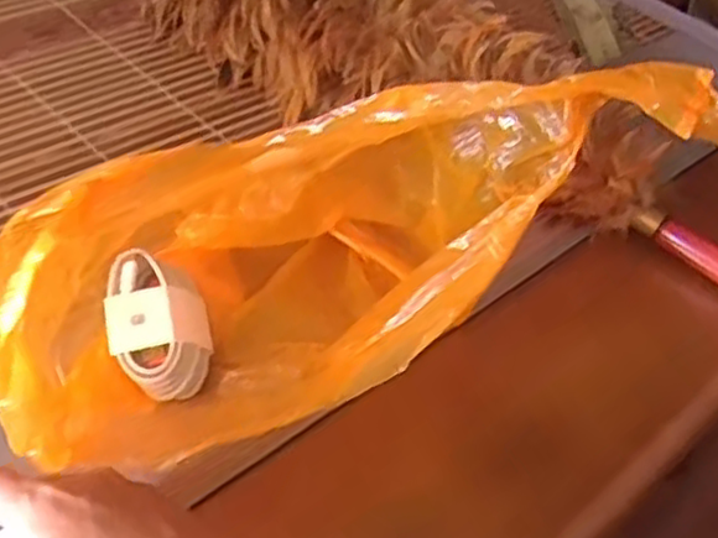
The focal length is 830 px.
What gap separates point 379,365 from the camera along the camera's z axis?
1.388ft

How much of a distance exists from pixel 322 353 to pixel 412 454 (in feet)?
0.28

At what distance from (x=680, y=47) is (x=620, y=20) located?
79 mm

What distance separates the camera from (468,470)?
0.51 metres

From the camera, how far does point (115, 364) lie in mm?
477

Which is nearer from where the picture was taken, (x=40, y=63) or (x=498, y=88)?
(x=498, y=88)

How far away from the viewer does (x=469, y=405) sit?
0.52 m

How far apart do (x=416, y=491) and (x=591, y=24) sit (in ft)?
2.09

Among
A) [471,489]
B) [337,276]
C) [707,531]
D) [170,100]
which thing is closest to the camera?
[471,489]

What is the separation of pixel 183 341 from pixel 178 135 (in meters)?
0.26

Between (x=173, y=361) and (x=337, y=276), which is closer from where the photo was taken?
(x=173, y=361)

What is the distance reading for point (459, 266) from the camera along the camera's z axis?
455 mm

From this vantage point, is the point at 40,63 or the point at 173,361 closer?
the point at 173,361

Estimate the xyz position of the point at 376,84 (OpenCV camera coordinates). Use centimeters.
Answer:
(1.5, -14.9, 67.0)

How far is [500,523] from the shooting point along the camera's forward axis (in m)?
0.49

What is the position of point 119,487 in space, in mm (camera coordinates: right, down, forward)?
(-98, 90, 344)

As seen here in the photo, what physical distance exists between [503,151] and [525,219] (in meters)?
0.04

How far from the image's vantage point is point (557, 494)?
0.52m

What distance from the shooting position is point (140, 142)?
2.193 feet

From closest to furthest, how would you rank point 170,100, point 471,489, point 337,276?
1. point 471,489
2. point 337,276
3. point 170,100

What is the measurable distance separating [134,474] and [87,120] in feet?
1.33

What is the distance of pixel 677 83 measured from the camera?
17.01 inches

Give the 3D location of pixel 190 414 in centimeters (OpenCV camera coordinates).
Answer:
(-9.2, 8.0, 45.8)
